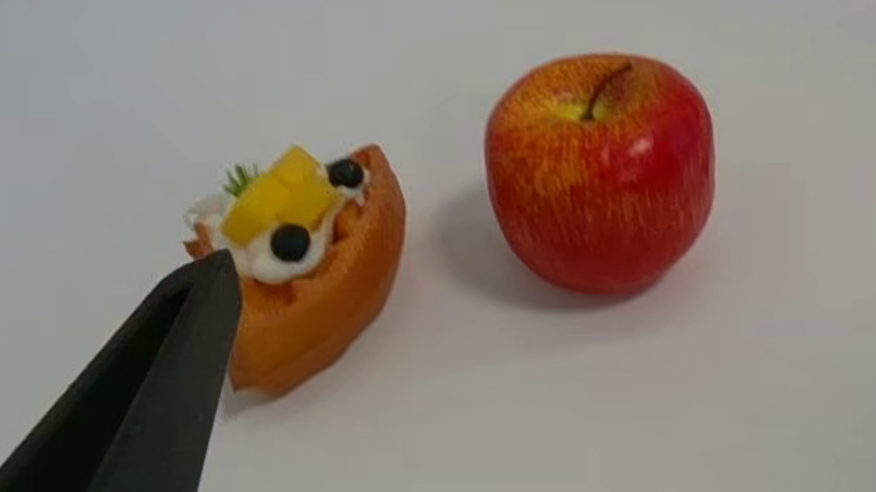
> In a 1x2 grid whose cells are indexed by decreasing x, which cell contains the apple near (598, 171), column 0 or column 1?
Column 0.
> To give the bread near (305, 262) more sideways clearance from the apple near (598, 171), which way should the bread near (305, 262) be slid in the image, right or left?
Left.
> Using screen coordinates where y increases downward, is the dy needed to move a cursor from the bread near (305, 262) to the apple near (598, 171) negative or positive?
Negative.
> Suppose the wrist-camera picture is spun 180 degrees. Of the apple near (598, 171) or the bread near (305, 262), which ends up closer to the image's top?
The bread.
